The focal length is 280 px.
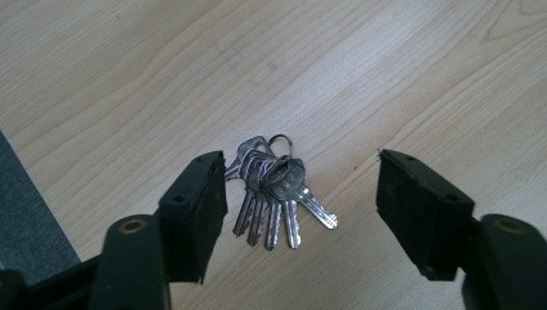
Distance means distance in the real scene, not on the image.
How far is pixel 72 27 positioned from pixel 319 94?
0.575 ft

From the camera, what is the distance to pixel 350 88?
0.572 ft

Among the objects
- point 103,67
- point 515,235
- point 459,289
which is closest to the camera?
point 515,235

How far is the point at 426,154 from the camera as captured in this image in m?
0.17

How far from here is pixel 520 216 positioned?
158 millimetres

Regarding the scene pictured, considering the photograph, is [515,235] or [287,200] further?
[287,200]

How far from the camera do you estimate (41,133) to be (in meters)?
0.18

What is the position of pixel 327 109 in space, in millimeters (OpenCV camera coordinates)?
(33, -29, 174)

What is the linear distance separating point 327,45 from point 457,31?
8.2 centimetres

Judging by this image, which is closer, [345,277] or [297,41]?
[345,277]

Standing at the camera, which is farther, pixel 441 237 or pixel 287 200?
pixel 287 200

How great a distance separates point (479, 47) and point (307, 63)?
10.7cm

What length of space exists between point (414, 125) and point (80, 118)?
8.37 inches

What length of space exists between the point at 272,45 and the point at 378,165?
0.331 ft

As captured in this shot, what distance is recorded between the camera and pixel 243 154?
0.17 metres

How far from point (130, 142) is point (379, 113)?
0.517ft

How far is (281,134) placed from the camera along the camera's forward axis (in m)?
0.17

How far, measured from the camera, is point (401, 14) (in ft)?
0.59

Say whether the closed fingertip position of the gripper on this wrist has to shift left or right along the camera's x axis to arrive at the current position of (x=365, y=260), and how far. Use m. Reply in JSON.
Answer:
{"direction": "right", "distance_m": 0.043}

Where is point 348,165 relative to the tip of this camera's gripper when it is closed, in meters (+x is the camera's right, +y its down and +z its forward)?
(0.036, -0.001, 0.055)

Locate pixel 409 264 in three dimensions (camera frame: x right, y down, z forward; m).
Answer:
(0.077, 0.062, 0.158)

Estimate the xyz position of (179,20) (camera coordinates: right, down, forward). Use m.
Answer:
(-0.063, -0.091, 0.188)

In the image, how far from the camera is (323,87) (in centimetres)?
17.5

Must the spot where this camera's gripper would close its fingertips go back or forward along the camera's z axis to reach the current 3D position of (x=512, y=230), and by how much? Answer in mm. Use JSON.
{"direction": "back", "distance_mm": 51}

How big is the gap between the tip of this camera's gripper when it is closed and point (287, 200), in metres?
0.06

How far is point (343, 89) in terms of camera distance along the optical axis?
17.4 centimetres

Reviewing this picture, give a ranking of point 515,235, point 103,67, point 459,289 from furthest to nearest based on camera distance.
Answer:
point 103,67, point 459,289, point 515,235
